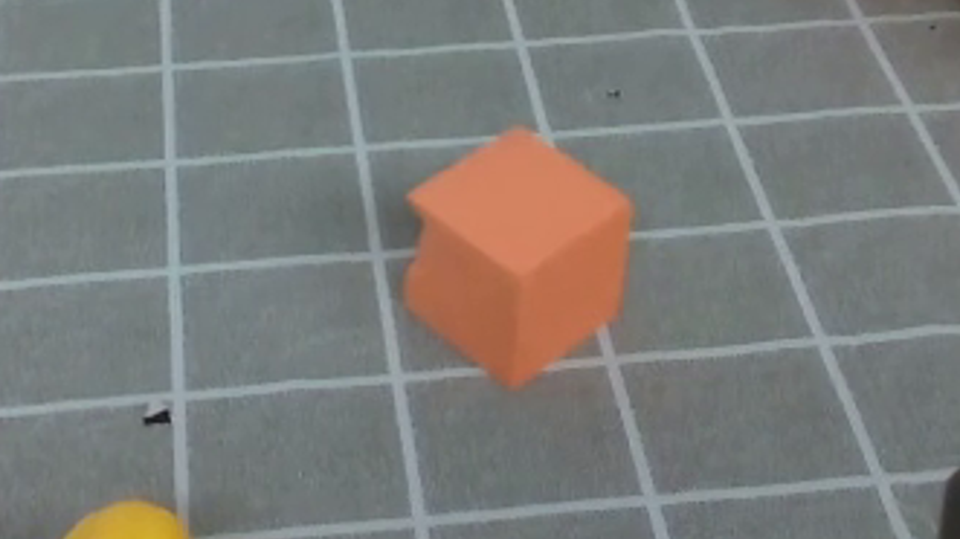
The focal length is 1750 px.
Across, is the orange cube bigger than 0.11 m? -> Nope
